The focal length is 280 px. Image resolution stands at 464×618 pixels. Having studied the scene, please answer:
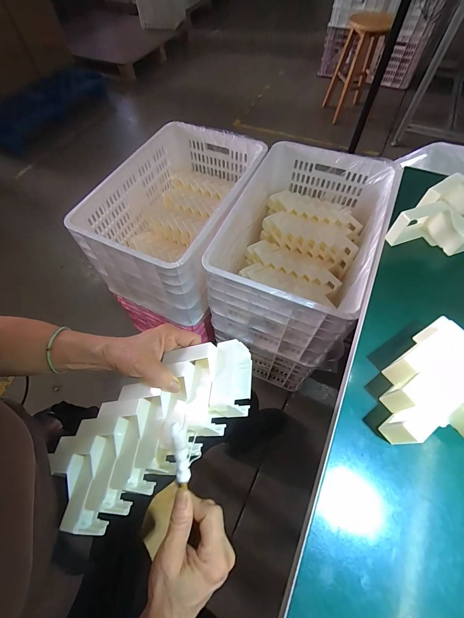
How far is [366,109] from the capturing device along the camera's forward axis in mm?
1512

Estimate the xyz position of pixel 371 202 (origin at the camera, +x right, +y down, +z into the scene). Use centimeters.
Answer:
(43.1, -33.3, 89.5)

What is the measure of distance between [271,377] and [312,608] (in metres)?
0.82

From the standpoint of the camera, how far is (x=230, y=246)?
752mm

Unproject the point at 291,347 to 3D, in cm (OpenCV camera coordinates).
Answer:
(16.4, 10.6, 79.4)

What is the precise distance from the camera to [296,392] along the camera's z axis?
1094 mm

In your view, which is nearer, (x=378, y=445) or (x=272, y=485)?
(x=378, y=445)

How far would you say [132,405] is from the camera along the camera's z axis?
12.65 inches

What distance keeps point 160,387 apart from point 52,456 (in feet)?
0.55

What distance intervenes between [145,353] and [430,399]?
30.9 centimetres

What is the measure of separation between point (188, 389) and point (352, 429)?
0.639ft

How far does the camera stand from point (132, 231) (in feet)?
3.08

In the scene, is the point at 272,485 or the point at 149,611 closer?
the point at 149,611

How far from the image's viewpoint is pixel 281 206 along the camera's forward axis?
96.0cm

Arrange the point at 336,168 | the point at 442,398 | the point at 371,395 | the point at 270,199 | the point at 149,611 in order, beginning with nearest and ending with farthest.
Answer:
the point at 149,611 → the point at 442,398 → the point at 371,395 → the point at 336,168 → the point at 270,199

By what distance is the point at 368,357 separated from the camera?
1.251ft

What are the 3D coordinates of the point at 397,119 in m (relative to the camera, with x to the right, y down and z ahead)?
(1.072, -1.240, 1.874)

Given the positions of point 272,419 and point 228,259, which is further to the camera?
point 272,419

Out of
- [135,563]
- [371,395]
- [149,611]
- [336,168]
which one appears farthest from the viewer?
[336,168]

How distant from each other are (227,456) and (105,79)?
2.50m

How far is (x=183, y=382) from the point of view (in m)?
0.32

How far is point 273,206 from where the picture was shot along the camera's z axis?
974mm

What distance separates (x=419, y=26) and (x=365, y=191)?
1.83m
